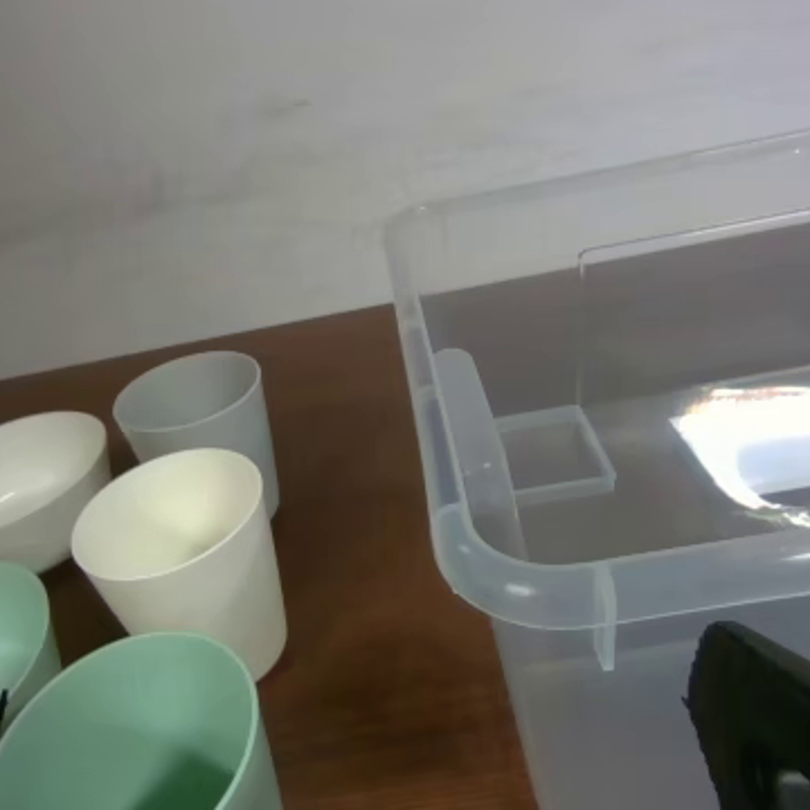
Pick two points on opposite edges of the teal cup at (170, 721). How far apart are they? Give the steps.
Real span ≈ 7.0 cm
Endpoints: (16, 721), (259, 721)
Apparent span = 259 − 16 = 243 px
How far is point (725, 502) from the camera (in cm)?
33.8
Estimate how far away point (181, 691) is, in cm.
23.5
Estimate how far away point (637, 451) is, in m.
0.384
